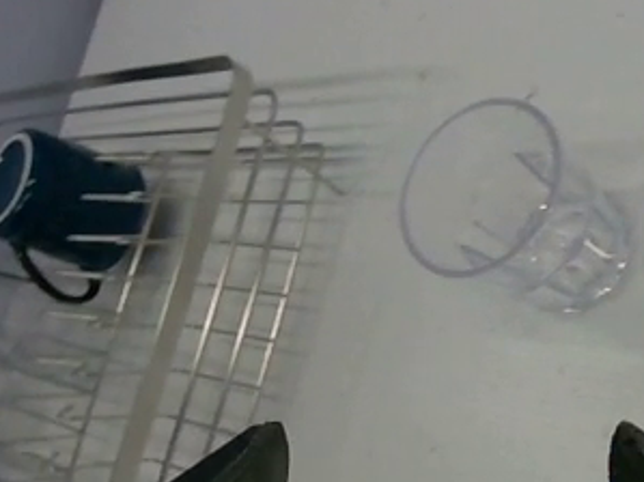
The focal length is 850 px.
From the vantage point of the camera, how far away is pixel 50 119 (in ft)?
2.965

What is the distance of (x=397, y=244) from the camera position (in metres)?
0.506

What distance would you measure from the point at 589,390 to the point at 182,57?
0.505 meters

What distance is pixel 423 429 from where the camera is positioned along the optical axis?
0.447m

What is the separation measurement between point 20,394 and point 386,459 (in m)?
0.428

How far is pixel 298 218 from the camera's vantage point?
581mm

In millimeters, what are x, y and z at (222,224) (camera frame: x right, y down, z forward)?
(-70, -11, 640)

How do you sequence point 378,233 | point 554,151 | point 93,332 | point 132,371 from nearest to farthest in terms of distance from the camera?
point 554,151
point 378,233
point 132,371
point 93,332

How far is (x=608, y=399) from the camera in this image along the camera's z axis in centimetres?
37.5

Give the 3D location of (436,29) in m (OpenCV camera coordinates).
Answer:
(0.074, -0.134, 0.547)

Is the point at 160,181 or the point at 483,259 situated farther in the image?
the point at 160,181

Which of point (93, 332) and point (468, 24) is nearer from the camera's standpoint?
point (468, 24)

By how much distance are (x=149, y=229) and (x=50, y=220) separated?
8.9 centimetres

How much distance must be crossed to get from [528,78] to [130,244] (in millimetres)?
332

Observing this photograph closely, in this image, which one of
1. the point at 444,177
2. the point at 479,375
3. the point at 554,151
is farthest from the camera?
the point at 479,375

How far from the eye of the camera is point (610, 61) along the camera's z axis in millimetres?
441

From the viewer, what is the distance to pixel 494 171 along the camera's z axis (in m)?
0.405

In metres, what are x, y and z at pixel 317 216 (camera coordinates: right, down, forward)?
(-0.001, -0.016, 0.567)

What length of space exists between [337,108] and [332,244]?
4.02 inches

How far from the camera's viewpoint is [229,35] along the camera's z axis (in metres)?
0.721

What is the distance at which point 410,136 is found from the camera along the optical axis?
0.530 metres

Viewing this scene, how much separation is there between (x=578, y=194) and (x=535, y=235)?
32 millimetres

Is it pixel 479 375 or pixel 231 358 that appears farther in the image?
pixel 231 358
